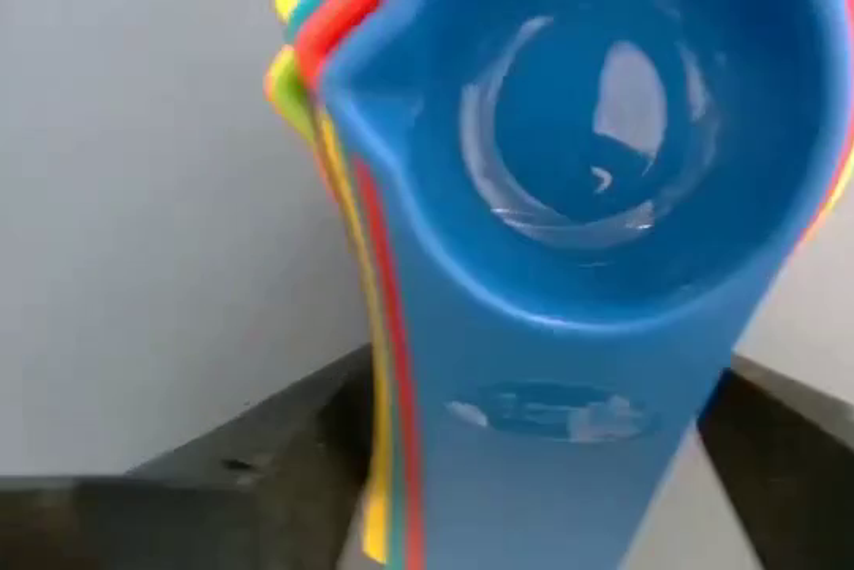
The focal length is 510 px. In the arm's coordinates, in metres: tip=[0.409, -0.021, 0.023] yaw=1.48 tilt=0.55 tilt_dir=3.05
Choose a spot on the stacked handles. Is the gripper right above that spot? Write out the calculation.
Stacked handles: pixel (535, 428)
Going straight down, the gripper lands at: (549, 372)
Error right in the image ≈ -0.005 m
Error up in the image ≈ -0.010 m
Image right, in the arm's axes = (cos(yaw), sin(yaw)) = (cos(1.48), sin(1.48)) = (0.091, 0.996)
Image up, in the arm's axes = (-sin(yaw), cos(yaw)) = (-0.996, 0.091)
Move = error right × image right + error up × image up = -0.005 × (0.091, 0.996) + (-0.010) × (-0.996, 0.091) = (0.010, -0.006) m
Goal = tip + move = (0.409, -0.021) + (0.010, -0.006) = (0.419, -0.027) m
Length of the move = √(0.010² + (-0.006)²) = 0.012 m
Lined up (within 0.02 m)? 0.012 < 0.02, so yes
